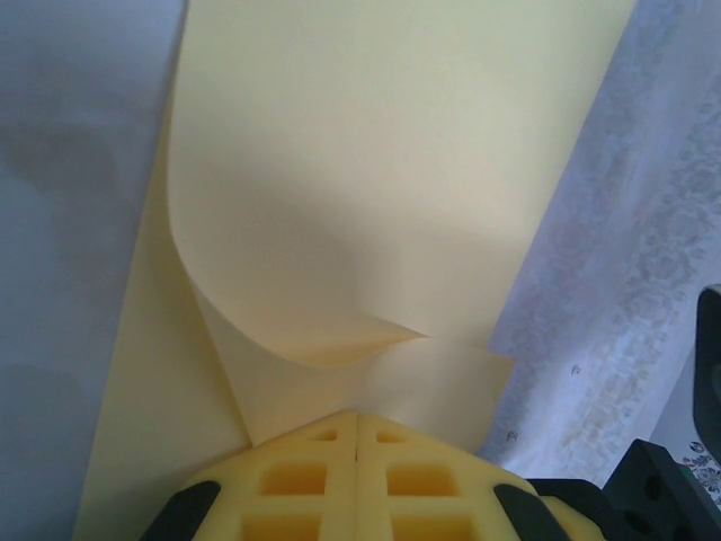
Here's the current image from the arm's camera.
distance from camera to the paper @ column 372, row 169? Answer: Looks like 7.2 cm.
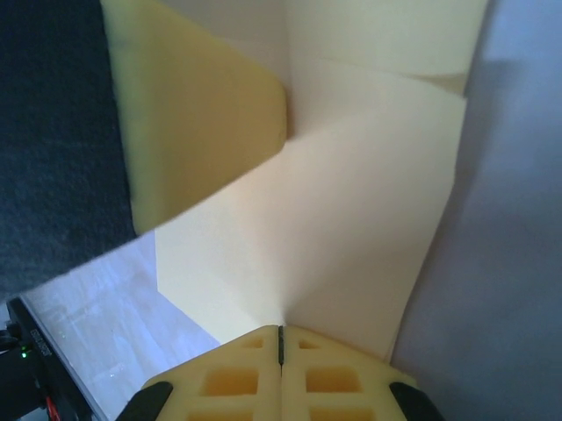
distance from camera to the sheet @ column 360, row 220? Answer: Looks like 7.2 cm.
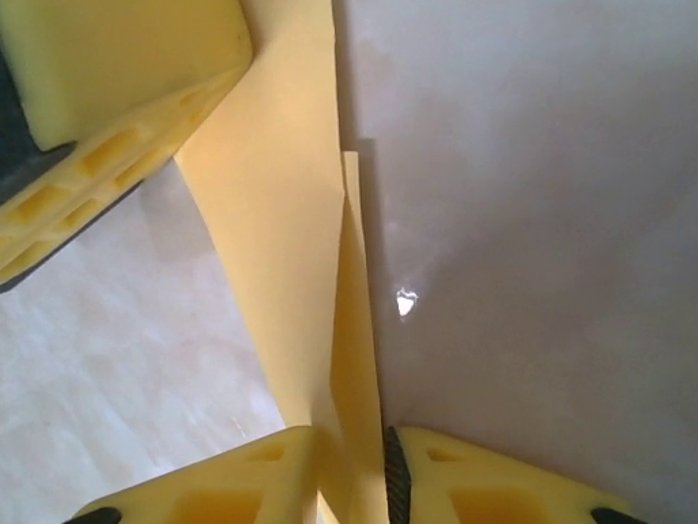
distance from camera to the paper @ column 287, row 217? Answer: Looks like 9.2 cm.
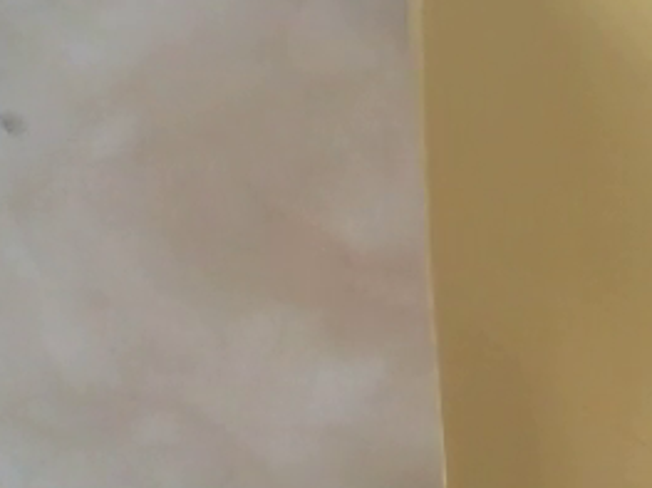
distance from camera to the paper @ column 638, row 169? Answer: Looks like 14.0 cm.
